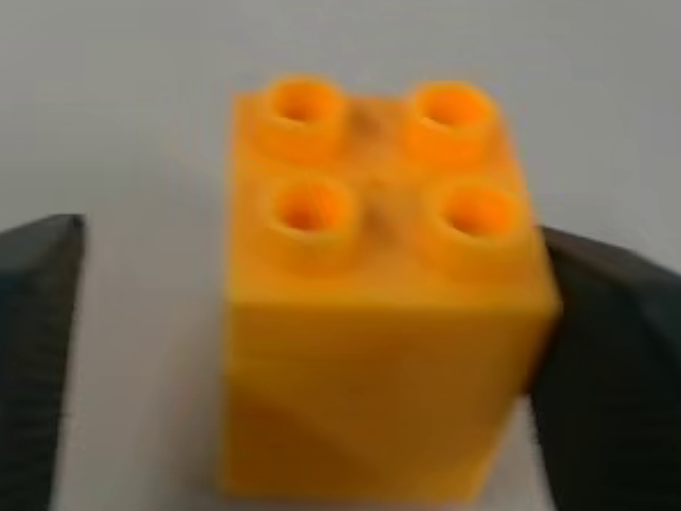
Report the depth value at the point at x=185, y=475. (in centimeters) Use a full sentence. The point at x=185, y=475 sits 10.4 centimeters from the camera.
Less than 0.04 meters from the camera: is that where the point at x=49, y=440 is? nope
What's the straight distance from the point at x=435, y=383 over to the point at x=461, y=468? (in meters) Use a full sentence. The Euclidean distance from the point at x=435, y=383 to the point at x=461, y=468 measures 0.017 meters.
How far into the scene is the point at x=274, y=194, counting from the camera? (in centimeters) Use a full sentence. Looking through the camera, the point at x=274, y=194 is about 8.9 centimeters away.
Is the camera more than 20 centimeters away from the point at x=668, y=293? nope
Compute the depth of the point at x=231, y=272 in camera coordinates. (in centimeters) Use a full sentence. Relative to the camera, the point at x=231, y=272 sits at a depth of 8.2 centimeters.
